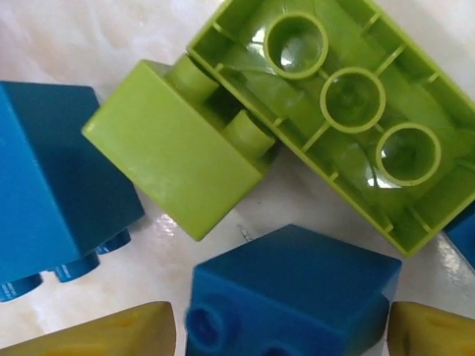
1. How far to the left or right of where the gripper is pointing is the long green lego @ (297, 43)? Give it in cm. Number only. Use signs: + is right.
+0.3
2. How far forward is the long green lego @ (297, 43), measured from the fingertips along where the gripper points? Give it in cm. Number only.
2.1
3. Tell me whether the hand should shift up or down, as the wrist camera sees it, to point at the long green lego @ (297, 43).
up
